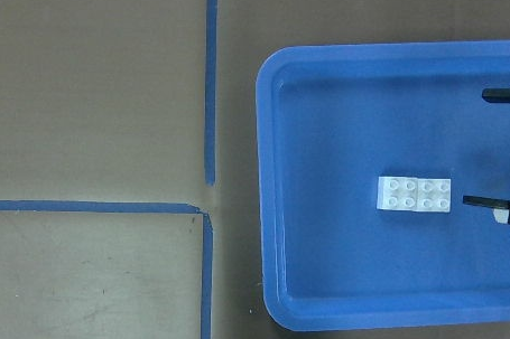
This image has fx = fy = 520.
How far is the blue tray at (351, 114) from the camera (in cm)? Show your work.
Physical size ~ 26.6 cm
Edges: (417, 43), (428, 325)
Apparent size = sqrt((428 - 417)**2 + (325 - 43)**2) = 282 px
Depth = focal length * physical size / apparent size = 520 * 26.6 / 282 = 49.0 cm
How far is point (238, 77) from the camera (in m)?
0.507
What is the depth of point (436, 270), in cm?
52.5
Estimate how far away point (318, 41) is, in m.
0.507
